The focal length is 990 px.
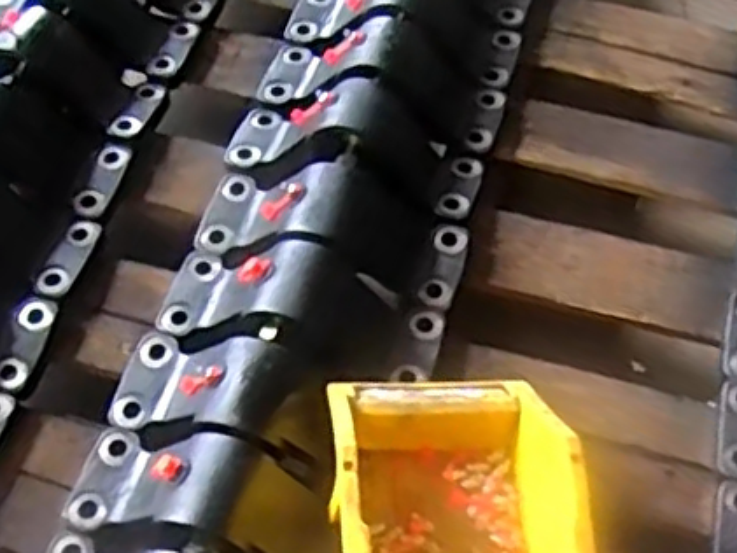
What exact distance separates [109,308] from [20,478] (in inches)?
5.93

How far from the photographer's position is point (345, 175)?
0.80 m

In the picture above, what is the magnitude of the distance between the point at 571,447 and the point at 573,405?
130 mm

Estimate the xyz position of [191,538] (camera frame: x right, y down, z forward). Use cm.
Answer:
(-11.7, 17.3, 65.3)

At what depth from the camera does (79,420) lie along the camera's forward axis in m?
0.79

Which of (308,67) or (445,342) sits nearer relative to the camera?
(445,342)

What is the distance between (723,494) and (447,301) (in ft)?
0.84

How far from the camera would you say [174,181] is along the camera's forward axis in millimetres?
915

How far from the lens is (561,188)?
3.549 feet

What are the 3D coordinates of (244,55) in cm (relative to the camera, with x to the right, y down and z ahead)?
(-12.7, -22.7, 101.0)

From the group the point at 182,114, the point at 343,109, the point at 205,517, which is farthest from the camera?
the point at 182,114

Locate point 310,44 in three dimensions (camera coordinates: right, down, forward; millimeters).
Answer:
(-57, -228, 971)

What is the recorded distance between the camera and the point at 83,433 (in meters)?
0.78

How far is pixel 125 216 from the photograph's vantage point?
0.89 meters

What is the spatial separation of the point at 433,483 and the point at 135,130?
43.5 centimetres

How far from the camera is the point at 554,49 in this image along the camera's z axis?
3.221 feet

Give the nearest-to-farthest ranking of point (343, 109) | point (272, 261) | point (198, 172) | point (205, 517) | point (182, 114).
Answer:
point (205, 517) → point (272, 261) → point (343, 109) → point (198, 172) → point (182, 114)

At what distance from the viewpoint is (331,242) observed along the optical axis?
768 millimetres

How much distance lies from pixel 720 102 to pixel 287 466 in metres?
0.56

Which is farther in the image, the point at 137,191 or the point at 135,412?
the point at 137,191

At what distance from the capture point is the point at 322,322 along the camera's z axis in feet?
2.43

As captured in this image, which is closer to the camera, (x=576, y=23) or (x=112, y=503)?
(x=112, y=503)
